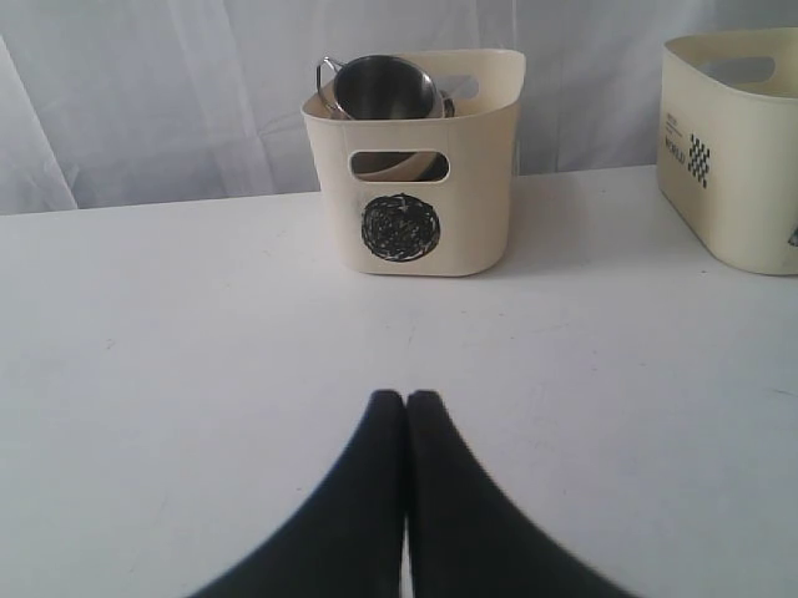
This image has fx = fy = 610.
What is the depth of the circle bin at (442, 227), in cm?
48.6
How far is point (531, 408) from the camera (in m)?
0.380
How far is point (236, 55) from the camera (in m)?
0.723
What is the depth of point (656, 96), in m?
0.735
